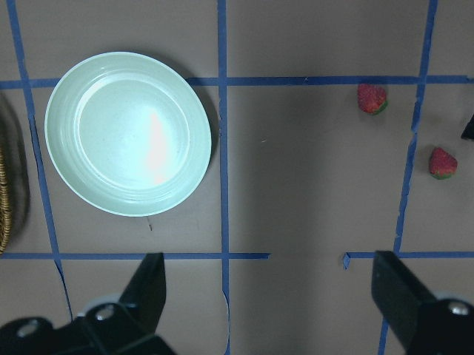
Q1. Would you mind estimating how wide the mint-green plate is?
A1. 194 millimeters

